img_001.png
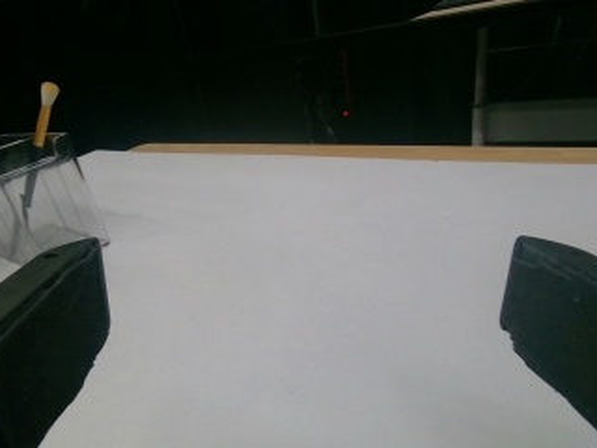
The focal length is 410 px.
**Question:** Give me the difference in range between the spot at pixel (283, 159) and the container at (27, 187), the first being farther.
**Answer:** 0.201 m

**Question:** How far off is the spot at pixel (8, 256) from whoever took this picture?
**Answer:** 0.345 m

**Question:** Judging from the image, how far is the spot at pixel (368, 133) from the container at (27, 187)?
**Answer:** 2.036 m

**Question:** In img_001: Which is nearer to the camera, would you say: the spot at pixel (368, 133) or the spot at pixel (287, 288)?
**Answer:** the spot at pixel (287, 288)

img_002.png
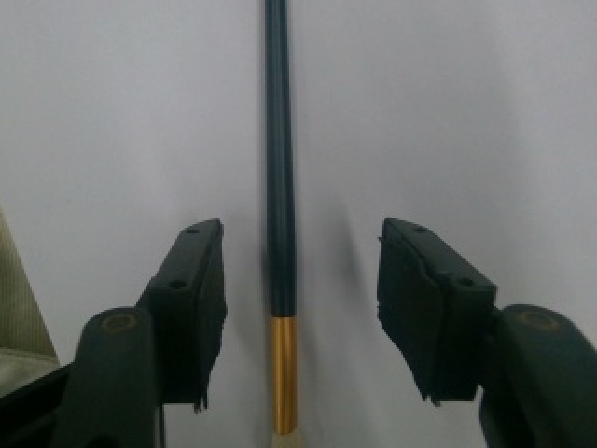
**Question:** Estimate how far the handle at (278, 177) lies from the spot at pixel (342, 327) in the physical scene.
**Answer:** 0.047 m

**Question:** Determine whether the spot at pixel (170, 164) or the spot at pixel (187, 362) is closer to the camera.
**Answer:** the spot at pixel (187, 362)

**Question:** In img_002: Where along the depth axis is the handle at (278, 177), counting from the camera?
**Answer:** 0.114 m

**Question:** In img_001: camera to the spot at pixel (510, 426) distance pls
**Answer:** 0.154 m

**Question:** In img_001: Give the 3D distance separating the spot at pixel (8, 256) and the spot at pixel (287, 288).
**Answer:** 0.273 m

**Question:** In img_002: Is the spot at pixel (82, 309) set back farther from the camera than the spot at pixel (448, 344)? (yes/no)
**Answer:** yes

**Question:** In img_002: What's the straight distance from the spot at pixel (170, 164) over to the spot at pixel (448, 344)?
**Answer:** 0.084 m

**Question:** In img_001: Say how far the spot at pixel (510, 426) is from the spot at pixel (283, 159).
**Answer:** 0.377 m

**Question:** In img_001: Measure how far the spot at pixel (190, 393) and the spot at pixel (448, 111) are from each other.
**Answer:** 1.925 m

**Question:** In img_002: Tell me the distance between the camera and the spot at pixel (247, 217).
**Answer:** 0.116 m

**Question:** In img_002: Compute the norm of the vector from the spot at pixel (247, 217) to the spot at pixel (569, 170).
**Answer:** 0.094 m

